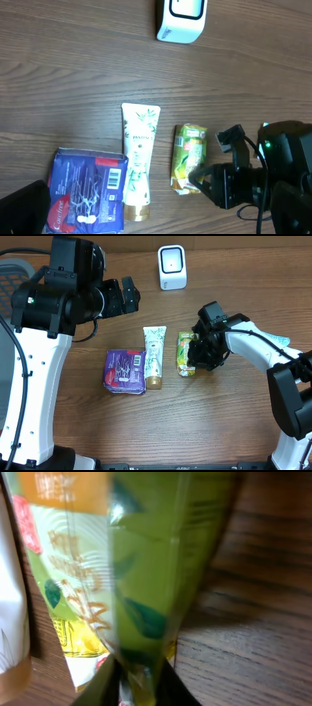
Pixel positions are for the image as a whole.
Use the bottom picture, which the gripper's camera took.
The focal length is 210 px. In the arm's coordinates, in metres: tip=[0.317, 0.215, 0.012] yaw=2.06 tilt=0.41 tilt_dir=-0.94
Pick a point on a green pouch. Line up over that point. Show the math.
Green pouch: pixel (124, 569)
Spot straight below the gripper: (135, 665)
Offset right in the image ~ 0.003 m
Offset up in the image ~ 0.053 m
Image right, in the arm's axes = (cos(yaw), sin(yaw)) = (cos(2.06), sin(2.06)) = (-0.470, 0.883)
Image up, in the arm's axes = (-sin(yaw), cos(yaw)) = (-0.883, -0.470)
Move = offset right * image right + offset up * image up = 0.003 * (-0.470, 0.883) + 0.053 * (-0.883, -0.470) = (-0.048, -0.022) m
Target = tip + move = (0.317, 0.215) + (-0.048, -0.022) = (0.269, 0.193) m
Distance to move = sqrt((-0.048)**2 + (-0.022)**2) = 0.053 m
Lined up already (within 0.02 m)? 0.053 >= 0.02, so no
